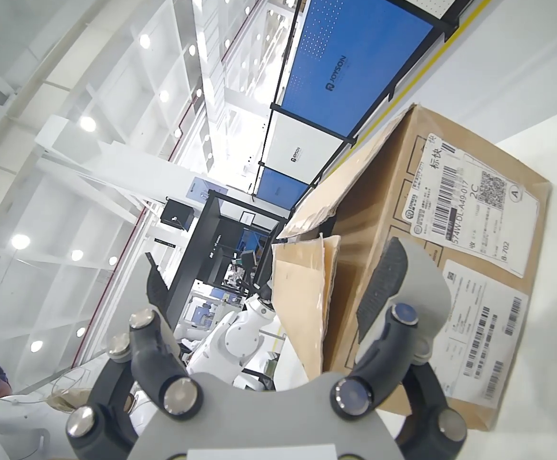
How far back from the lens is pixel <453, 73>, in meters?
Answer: 1.39 meters
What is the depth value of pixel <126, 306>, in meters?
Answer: 0.09 meters
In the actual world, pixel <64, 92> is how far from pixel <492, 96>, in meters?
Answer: 4.58 meters
